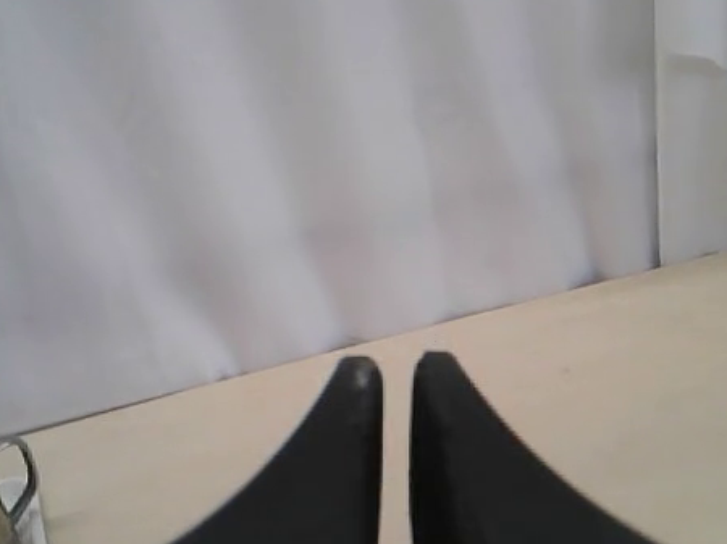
Looking through the camera, the spot at pixel (470, 265) is about 79 centimeters away.
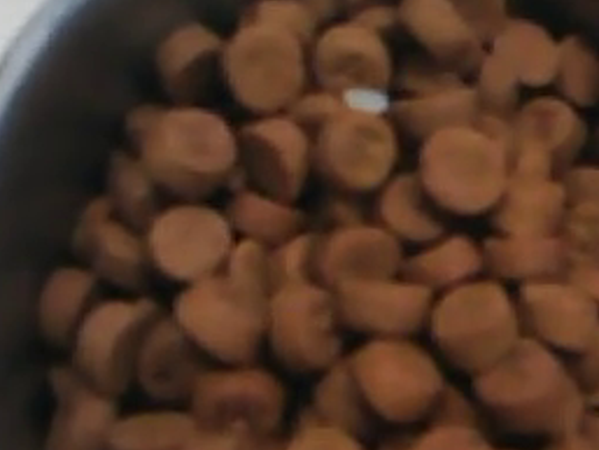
Looking through the camera, the spot at pixel (430, 110) is about 11 centimeters away.
